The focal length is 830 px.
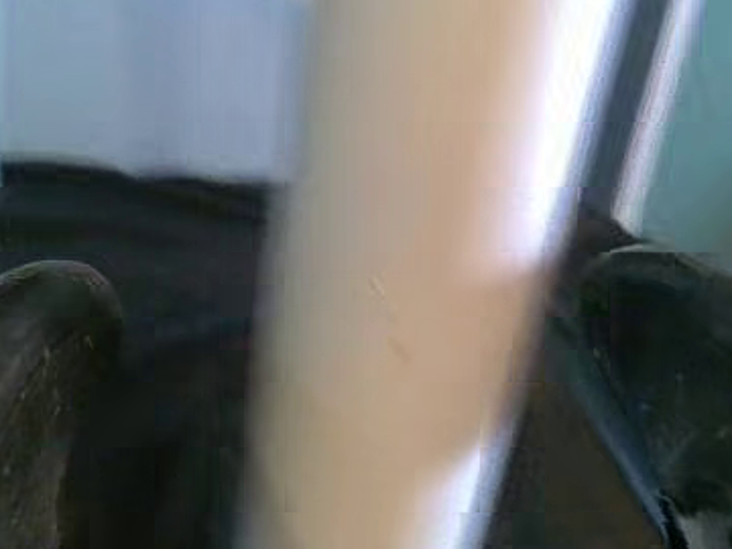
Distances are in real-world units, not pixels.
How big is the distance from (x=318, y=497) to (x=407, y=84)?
0.048 meters

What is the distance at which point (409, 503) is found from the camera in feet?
0.316

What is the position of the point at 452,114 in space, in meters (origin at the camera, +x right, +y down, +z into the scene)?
(0.009, -0.016, 0.082)

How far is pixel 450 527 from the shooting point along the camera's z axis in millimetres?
102

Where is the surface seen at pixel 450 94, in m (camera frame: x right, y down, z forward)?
(0.008, -0.018, 0.082)

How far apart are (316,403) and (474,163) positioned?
32mm

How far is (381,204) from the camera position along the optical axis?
8.6 centimetres

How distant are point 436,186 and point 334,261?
0.014 meters

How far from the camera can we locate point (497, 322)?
91 millimetres

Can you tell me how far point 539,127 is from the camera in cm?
8.4

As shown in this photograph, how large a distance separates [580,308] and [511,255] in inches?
0.71

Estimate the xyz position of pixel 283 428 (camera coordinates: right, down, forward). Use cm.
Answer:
(-1.0, 1.8, 9.8)

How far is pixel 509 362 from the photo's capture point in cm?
9.6

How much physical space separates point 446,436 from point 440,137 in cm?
3.4

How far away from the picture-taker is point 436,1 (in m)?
0.079

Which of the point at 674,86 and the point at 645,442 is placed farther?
the point at 674,86

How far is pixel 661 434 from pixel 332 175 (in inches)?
1.68

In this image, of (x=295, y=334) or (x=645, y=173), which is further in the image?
(x=645, y=173)

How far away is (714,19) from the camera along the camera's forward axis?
0.917 meters

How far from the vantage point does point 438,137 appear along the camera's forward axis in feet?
0.272
